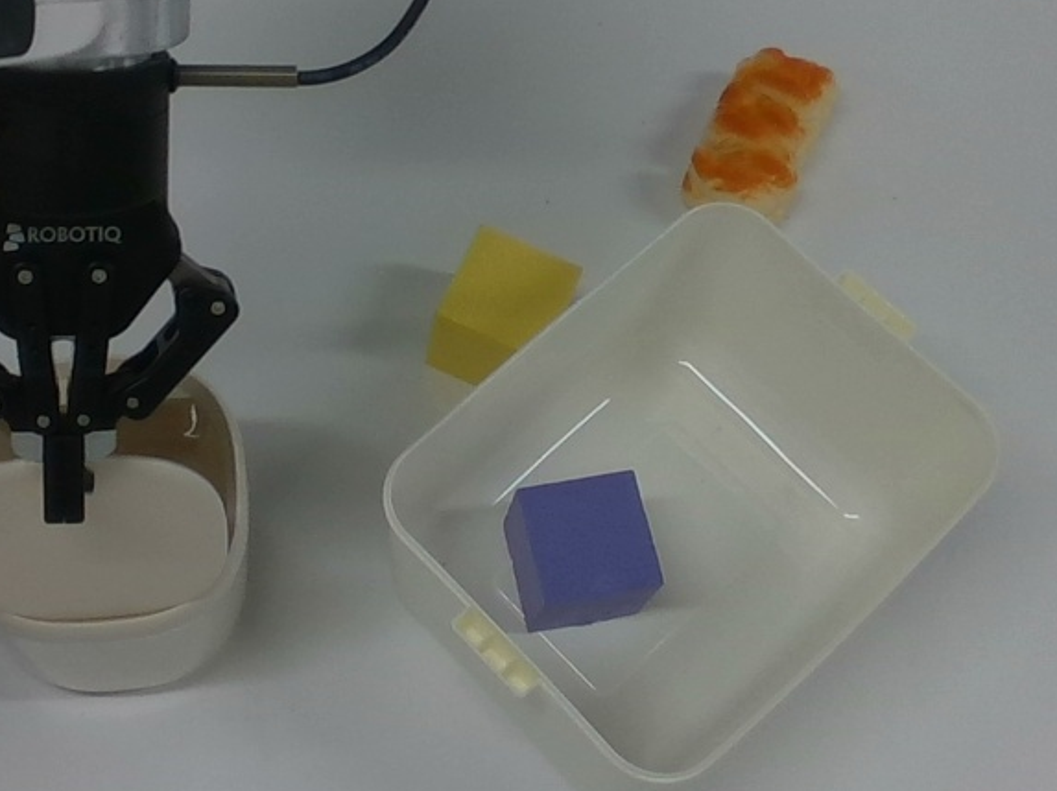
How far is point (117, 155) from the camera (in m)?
0.542
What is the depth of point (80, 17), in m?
0.510
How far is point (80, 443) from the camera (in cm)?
59.9
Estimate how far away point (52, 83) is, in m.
0.527
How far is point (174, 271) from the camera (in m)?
0.589
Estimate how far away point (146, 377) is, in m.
0.593
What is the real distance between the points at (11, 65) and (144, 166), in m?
0.061
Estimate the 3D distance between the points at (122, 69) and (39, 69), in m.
0.029
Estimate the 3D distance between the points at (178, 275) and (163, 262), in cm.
1.1
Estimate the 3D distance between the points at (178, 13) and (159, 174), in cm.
5.5
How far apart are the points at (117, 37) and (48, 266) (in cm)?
9.3
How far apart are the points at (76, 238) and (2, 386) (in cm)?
6.5
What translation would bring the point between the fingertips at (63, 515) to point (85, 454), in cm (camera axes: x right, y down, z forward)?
1.0, -2.4, -1.4
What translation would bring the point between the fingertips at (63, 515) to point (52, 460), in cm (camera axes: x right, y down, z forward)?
-0.1, -2.2, -2.0
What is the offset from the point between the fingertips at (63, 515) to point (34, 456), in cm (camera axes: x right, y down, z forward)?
-0.8, -2.4, -1.8
